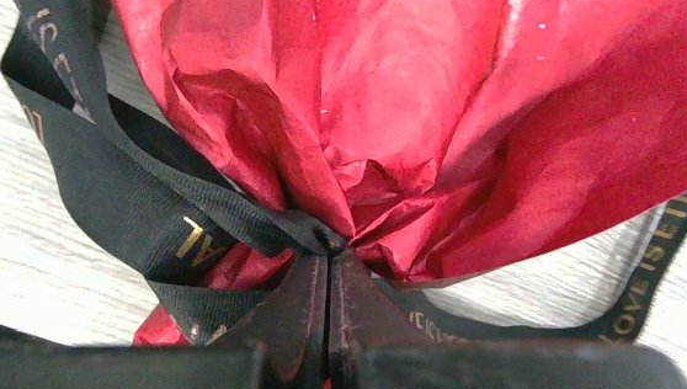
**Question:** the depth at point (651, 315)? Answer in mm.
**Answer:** Depth: 254 millimeters.

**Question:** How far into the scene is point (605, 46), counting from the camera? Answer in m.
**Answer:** Approximately 0.174 meters.

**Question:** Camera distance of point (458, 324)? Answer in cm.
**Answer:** The depth is 22.9 centimeters.

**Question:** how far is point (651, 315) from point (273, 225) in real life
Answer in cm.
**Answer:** About 20.3 centimeters.

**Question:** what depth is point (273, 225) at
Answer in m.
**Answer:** 0.149 meters or so.

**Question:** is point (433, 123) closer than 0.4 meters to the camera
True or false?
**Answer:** True

